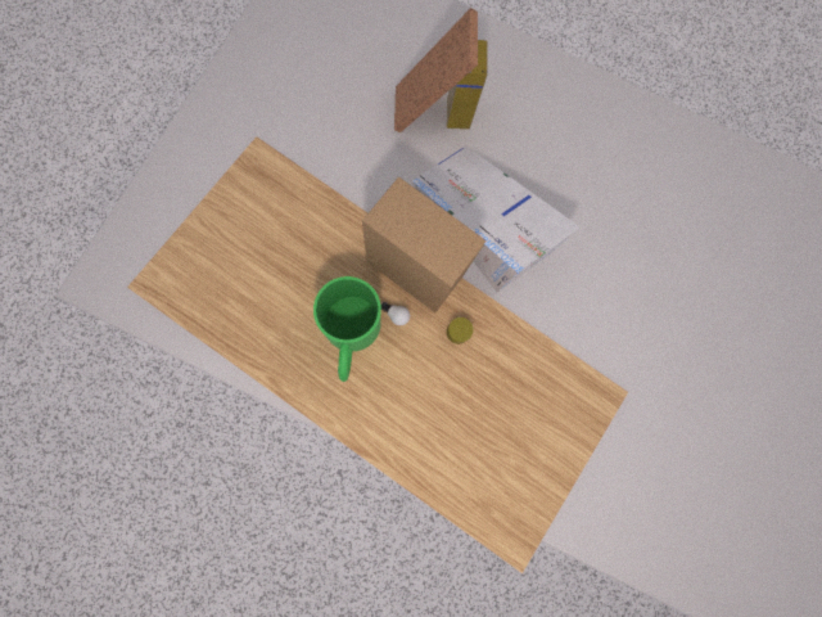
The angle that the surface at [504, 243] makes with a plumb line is 62°.
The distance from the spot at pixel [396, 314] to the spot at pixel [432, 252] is 126 mm.
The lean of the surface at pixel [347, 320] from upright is 90°.
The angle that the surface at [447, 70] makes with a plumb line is 28°.
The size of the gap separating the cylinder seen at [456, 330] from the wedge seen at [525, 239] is 56 mm.
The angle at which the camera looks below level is 79°.
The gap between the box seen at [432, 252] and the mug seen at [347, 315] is 36 mm.
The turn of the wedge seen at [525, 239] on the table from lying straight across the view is 54°.
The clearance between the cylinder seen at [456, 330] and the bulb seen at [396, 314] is 46 mm.
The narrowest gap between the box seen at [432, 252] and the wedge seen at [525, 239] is 23 mm.
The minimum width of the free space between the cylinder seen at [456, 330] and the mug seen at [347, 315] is 78 mm.
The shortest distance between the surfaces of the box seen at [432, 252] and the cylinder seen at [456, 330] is 21 mm.
